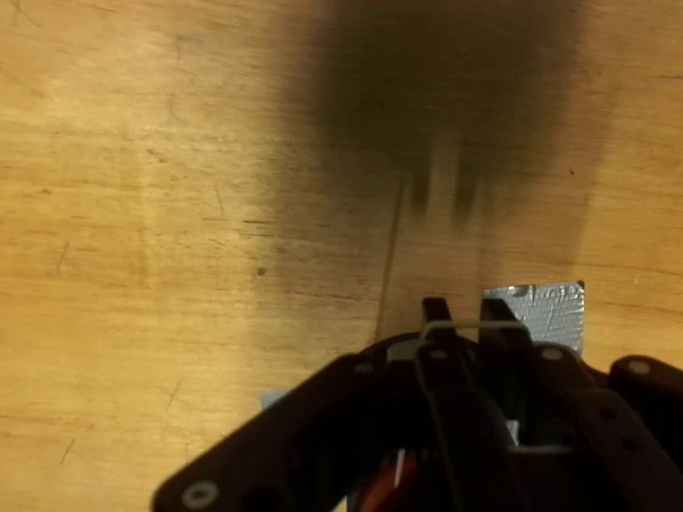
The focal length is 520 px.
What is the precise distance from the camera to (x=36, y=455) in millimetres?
283

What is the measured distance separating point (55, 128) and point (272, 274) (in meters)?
0.109

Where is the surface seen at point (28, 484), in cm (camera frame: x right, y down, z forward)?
(-16.6, 12.2, 28.9)

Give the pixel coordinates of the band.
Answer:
(473,325)

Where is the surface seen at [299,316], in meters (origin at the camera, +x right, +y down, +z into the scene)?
(-0.020, 0.029, 0.254)

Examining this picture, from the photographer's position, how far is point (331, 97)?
0.221 metres

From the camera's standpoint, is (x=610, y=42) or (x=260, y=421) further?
(x=610, y=42)

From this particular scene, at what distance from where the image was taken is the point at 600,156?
22.5cm

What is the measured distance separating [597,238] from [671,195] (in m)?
0.037

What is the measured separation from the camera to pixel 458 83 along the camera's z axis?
0.713ft

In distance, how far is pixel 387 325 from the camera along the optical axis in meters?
0.255

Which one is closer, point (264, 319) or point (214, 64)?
point (214, 64)

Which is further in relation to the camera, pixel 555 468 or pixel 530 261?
pixel 530 261

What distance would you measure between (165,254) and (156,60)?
84mm

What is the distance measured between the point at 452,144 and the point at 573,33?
2.56 inches

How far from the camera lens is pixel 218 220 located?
0.240 metres

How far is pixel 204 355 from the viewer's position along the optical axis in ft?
0.860

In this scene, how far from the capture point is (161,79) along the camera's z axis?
0.221 metres
